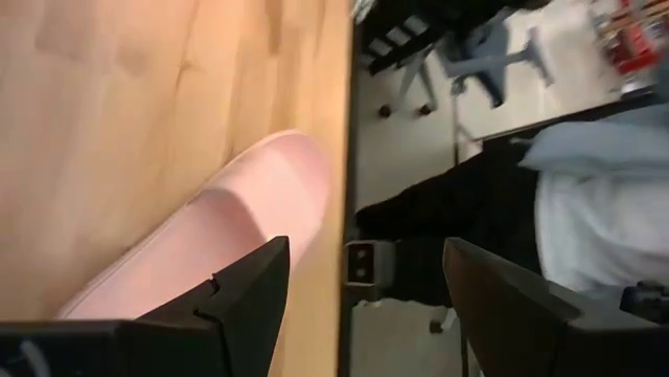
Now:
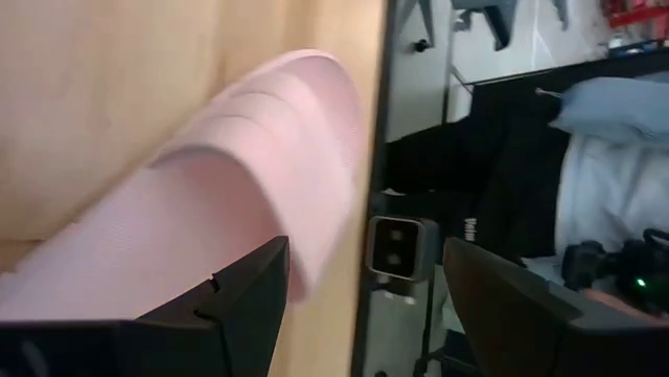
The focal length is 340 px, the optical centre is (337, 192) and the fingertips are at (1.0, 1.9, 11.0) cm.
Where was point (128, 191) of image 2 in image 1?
[176, 219]
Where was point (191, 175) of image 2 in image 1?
[212, 210]
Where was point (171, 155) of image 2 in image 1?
[200, 198]
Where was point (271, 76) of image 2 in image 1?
[261, 150]
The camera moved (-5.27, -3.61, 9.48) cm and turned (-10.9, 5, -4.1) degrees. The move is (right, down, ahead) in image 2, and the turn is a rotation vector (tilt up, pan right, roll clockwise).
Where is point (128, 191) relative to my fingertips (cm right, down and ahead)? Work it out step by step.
Match in image 1: (176, 219)
Lens distortion: small
With the camera's turn undone = (176, 219) rotated by (10.9, -5, 4.1) degrees = (138, 140)
Shift in y = 140 - 191 = -51 px
Pixels from centre = 140 - 192 = -52 px
Depth = (focal length * move down - pixels from centre * move ahead) / shift = (340 * (-3.61) - (-52) * 9.48) / (-51) = (-1227.4 - (-492.96)) / (-51) = -734.44 / (-51) = 14.4 cm
Right of the camera = (x - centre x) * depth / focal length = (128 - 337) * 14.4 / 340 = -8.9 cm
Down from the camera = (y - centre y) * depth / focal length = (191 - 192) * 14.4 / 340 = 0.0 cm
From the fingertips = (right, down, depth) - fingertips = (-8.9, 0.0, 14.4) - (1.0, 1.9, 11.0) = (-9.9, -1.9, 3.4) cm
Would the fingertips close on that exact spot? no
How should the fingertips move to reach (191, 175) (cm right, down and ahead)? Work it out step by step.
Match in image 1: (212, 210)
Lens distortion: small
With the camera's turn undone = (212, 210) rotated by (10.9, -5, 4.1) degrees = (177, 134)
Shift in y = 134 - 175 = -41 px
Pixels from centre = 134 - 192 = -58 px
Depth = (focal length * move down - pixels from centre * move ahead) / shift = (340 * (-3.61) - (-58) * 9.48) / (-41) = (-1227.4 - (-549.84)) / (-41) = -677.56 / (-41) = 16.5 cm
Right of the camera = (x - centre x) * depth / focal length = (191 - 337) * 16.5 / 340 = -7.1 cm
Down from the camera = (y - centre y) * depth / focal length = (175 - 192) * 16.5 / 340 = -0.8 cm
From the fingertips = (right, down, depth) - fingertips = (-7.1, -0.8, 16.5) - (1.0, 1.9, 11.0) = (-8.1, -2.7, 5.5) cm
Would the fingertips close on that exact spot? no
